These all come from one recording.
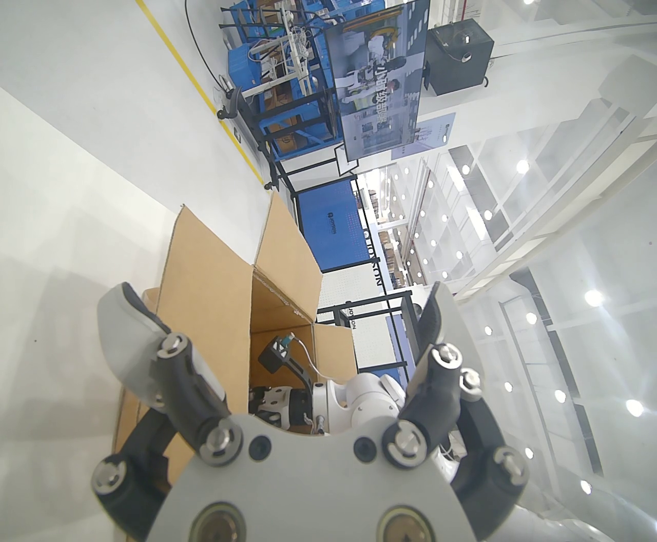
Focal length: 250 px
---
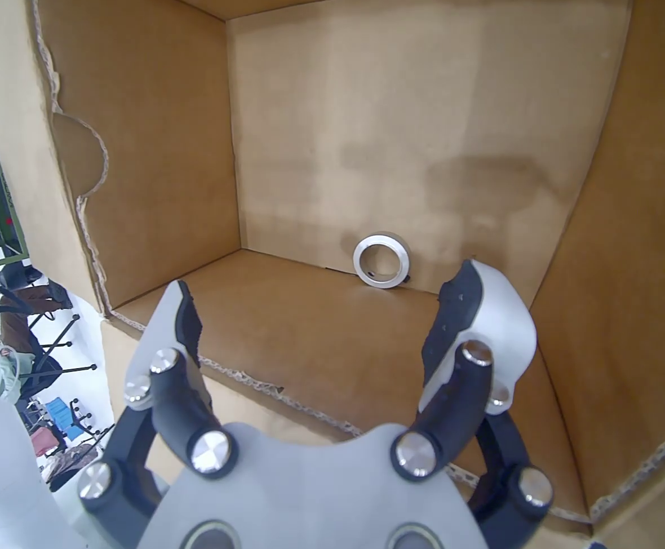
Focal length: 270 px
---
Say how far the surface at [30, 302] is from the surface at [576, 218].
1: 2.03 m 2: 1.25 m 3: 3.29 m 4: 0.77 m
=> 3
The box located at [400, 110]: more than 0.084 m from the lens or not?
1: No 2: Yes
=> 2
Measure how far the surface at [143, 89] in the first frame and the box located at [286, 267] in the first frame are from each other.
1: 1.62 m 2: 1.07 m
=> 1
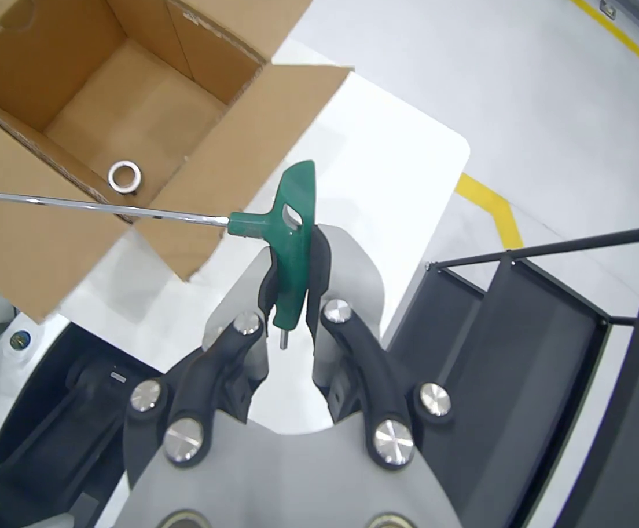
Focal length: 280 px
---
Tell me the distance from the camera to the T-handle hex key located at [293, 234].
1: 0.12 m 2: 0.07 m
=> 1
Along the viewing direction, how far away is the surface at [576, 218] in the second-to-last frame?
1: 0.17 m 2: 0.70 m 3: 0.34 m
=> 1
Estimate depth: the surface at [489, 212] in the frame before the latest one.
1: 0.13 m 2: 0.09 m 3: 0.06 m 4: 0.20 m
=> 4
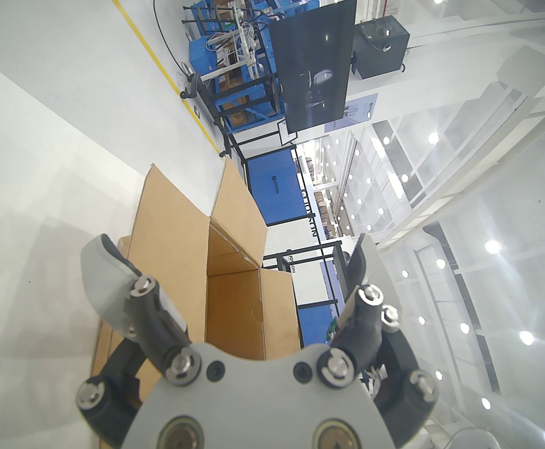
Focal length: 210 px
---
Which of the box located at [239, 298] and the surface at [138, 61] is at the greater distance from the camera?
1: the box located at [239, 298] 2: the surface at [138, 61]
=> 2
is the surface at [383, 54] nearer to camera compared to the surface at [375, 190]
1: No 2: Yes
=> 2
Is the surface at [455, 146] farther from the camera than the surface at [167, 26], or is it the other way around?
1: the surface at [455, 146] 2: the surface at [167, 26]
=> 1
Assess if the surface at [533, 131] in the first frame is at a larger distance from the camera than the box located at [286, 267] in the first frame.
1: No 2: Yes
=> 2
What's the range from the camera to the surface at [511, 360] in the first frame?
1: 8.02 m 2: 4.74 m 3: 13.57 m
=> 2
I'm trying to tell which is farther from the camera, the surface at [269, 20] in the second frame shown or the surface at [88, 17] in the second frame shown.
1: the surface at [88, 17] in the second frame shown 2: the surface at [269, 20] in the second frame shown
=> 2
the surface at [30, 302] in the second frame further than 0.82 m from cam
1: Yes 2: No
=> 1
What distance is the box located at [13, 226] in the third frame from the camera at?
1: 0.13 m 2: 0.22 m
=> 2
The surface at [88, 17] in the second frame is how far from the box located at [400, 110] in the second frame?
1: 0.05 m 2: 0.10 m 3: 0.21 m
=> 3
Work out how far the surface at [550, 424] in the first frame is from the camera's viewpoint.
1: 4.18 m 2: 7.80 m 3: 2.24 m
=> 1
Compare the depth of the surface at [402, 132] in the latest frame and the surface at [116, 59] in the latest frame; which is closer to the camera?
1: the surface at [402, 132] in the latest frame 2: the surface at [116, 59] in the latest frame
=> 2
